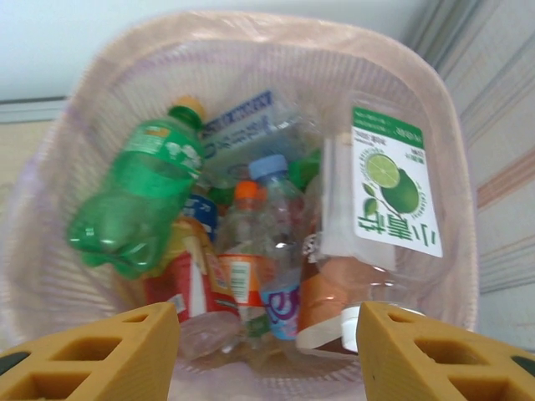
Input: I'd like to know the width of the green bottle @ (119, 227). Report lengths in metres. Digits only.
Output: 0.056
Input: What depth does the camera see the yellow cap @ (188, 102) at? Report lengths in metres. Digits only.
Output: 0.291
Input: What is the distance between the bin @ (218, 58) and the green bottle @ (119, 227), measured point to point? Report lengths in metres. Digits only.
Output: 0.162
